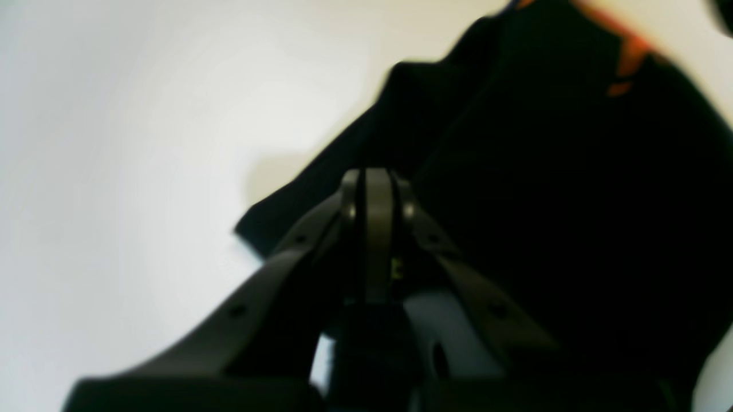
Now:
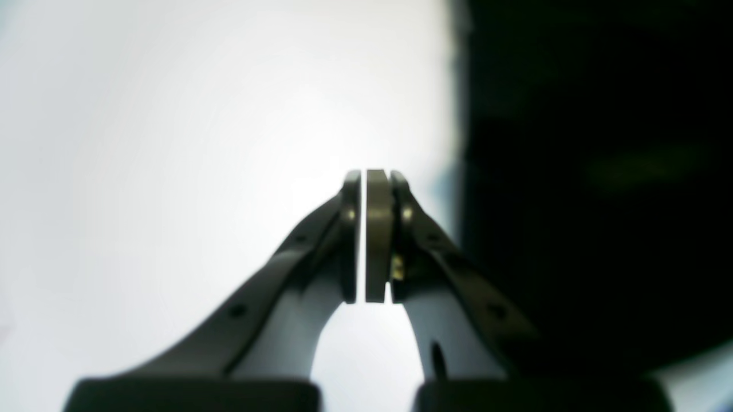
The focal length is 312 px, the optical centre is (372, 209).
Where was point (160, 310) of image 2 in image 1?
[108, 323]
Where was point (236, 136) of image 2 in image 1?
[229, 150]
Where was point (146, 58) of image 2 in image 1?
[149, 66]
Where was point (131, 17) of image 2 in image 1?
[141, 28]
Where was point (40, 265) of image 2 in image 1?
out of view
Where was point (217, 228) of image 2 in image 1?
[192, 238]
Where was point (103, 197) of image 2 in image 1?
[69, 195]
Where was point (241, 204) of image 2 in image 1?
[223, 216]
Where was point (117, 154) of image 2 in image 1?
[95, 153]
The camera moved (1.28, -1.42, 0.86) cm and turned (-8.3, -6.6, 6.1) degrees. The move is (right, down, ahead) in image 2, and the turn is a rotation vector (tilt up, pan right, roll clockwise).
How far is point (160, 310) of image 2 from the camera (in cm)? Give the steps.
Same point in image 1: (108, 323)
Lens distortion: small
With the camera's turn undone = (108, 323) rotated by (8.3, 6.6, -6.1) degrees = (183, 289)
Parallax in x = 183 - 160 = 23 px
Pixels from centre = 183 - 372 = -189 px
Depth = (focal length × move right - pixels from centre × move ahead) / parallax = (312 × 1.28 - (-189) × 0.86) / 23 = (399.36 - (-162.54)) / 23 = 561.9 / 23 = 24.4 cm
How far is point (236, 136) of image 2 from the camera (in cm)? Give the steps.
Same point in image 1: (229, 150)
Lens distortion: small
With the camera's turn undone = (229, 150) rotated by (8.3, 6.6, -6.1) degrees = (259, 119)
Parallax in x = 259 - 236 = 23 px
Pixels from centre = 259 - 372 = -113 px
Depth = (focal length × move right - pixels from centre × move ahead) / parallax = (312 × 1.28 - (-113) × 0.86) / 23 = (399.36 - (-97.18)) / 23 = 496.54 / 23 = 21.6 cm
